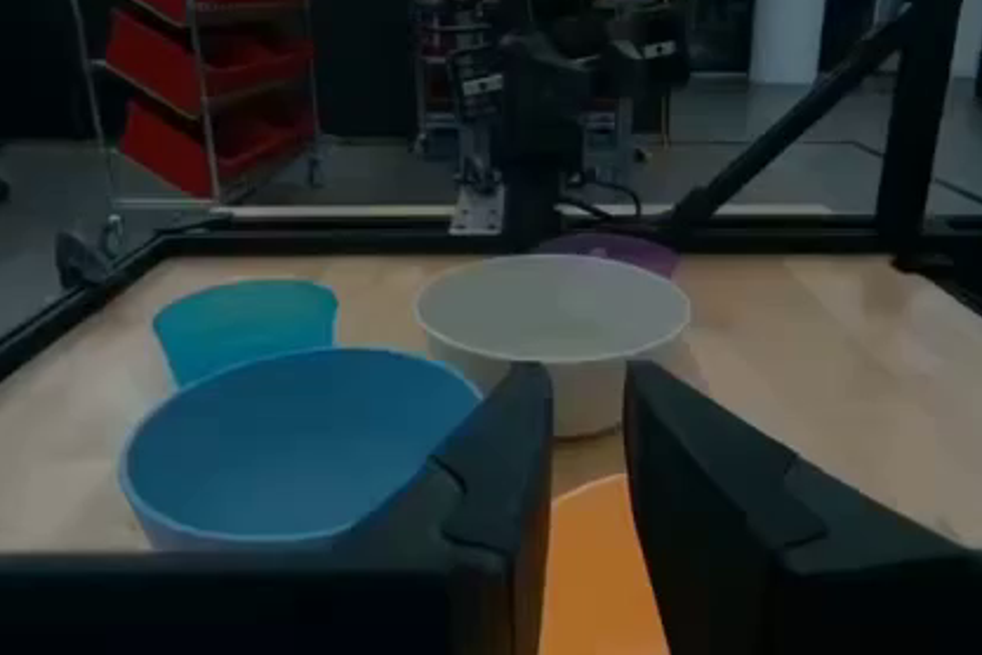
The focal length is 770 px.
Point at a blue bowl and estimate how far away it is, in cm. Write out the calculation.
Pixel: (250, 319)
Edges: (161, 346), (336, 298)
Apparent size = sqrt((336 - 161)**2 + (346 - 298)**2) = 181 px
Actual size ~ 11.5 cm
Depth = focal length * actual size / apparent size = 770 * 11.5 / 181 = 48.9 cm
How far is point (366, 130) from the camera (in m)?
4.563
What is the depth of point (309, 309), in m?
0.537
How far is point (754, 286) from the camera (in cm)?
66.5
